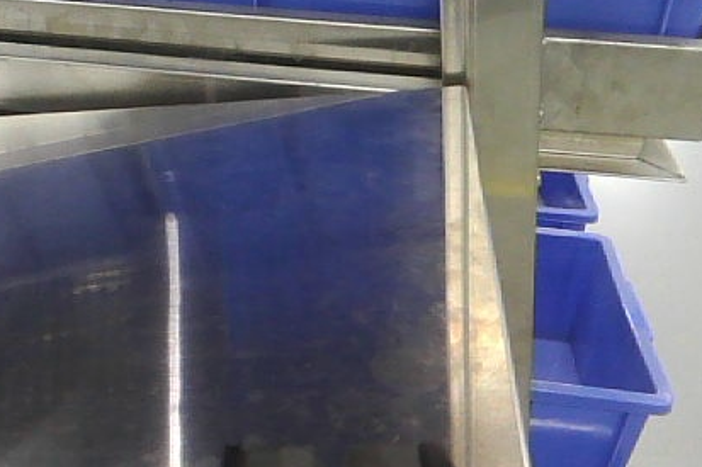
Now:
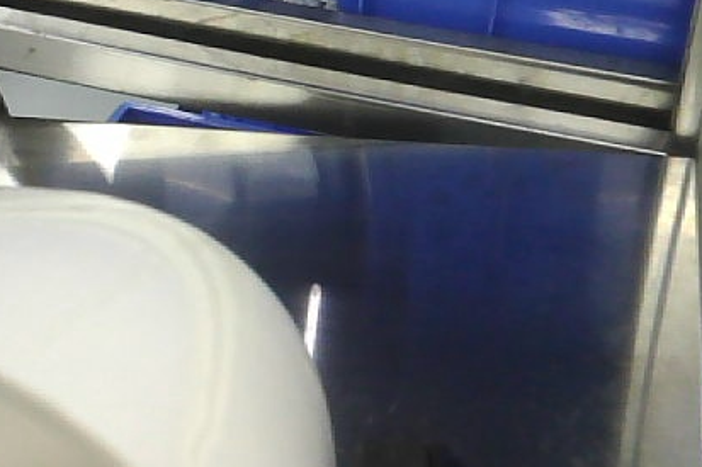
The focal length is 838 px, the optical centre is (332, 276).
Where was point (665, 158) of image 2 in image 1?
[439, 89]
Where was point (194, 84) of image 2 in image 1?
out of view
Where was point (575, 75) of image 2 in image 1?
[343, 32]
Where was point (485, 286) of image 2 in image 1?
[262, 193]
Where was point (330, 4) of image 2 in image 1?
out of view
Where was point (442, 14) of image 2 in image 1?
out of view
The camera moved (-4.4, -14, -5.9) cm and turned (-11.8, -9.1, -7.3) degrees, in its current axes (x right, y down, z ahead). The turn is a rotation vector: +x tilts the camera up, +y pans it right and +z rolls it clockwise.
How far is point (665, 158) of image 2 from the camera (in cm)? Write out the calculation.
In image 1: (439, 89)
Lens distortion: small
With the camera's turn undone = (439, 89) rotated by (11.8, 9.1, 7.3) degrees = (629, -88)
Parallax in y = -88 − 158 = -246 px
Pixels from centre = -88 − 276 = -364 px
Depth = (focal length × move down − pixels from centre × move ahead) / parallax = (838 × (-14) − (-364) × (-5.9)) / (-246) = (-11732 − 2147.6) / (-246) = -13879.6 / (-246) = 56.4 cm
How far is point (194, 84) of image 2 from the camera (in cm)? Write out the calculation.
In image 1: out of view, so can't triangulate
Estimated depth ≈ 63.5 cm
